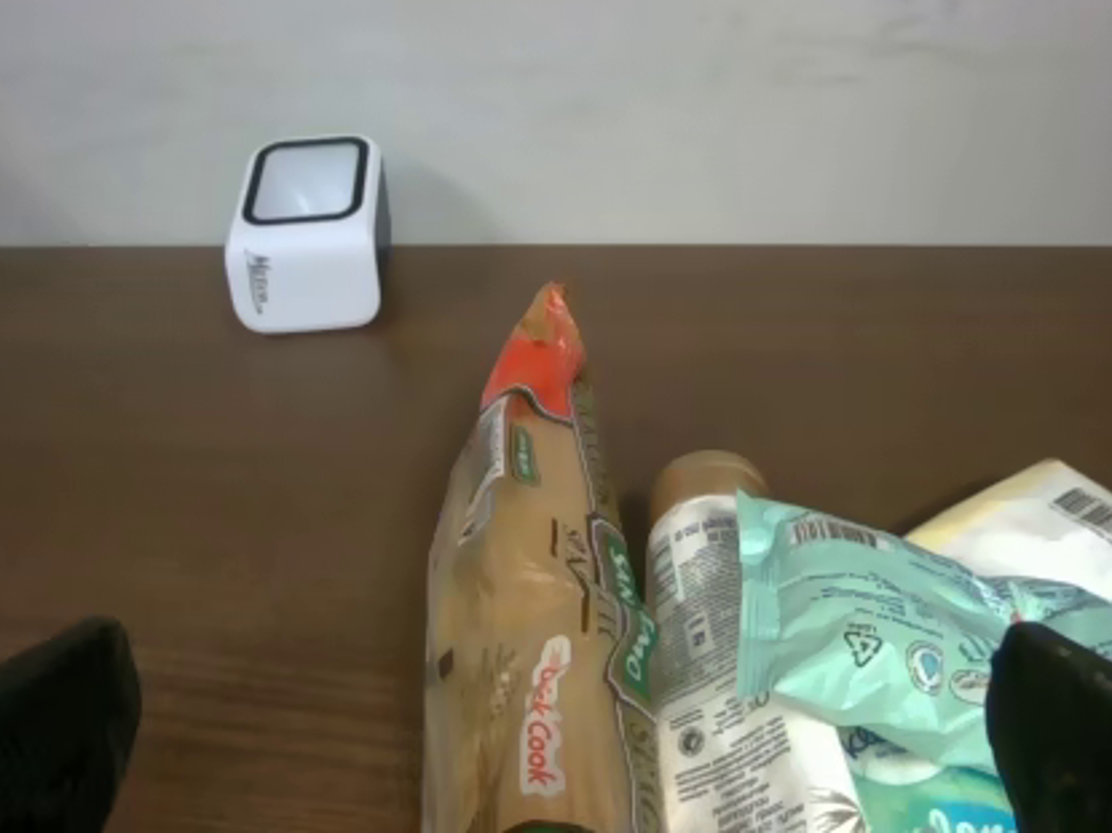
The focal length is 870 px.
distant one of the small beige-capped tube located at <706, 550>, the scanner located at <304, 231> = the scanner
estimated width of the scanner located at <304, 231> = 9 centimetres
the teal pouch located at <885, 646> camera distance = 22 centimetres
